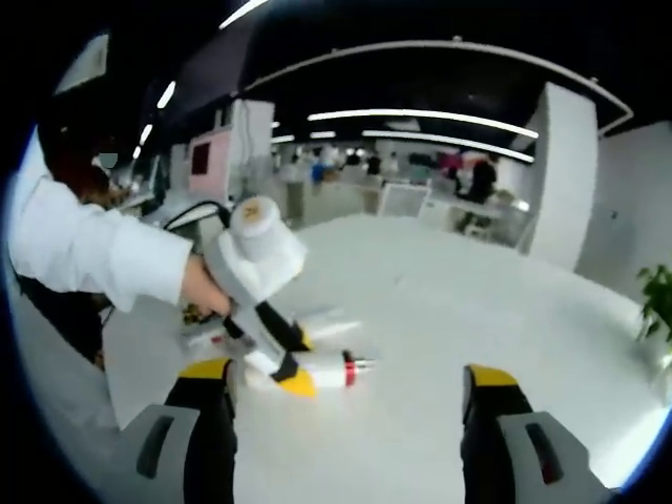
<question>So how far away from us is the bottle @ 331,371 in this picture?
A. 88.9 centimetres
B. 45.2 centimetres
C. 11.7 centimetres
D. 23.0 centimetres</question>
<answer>D</answer>
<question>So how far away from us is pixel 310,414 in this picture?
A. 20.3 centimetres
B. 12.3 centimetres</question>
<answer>A</answer>
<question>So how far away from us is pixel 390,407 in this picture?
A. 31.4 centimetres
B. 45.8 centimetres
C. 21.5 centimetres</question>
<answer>C</answer>
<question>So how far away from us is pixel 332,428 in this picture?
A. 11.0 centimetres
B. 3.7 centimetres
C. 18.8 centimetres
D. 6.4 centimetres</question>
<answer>C</answer>
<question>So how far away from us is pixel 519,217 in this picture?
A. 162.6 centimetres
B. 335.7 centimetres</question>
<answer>A</answer>
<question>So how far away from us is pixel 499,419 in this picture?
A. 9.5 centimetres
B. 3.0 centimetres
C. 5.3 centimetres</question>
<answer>C</answer>
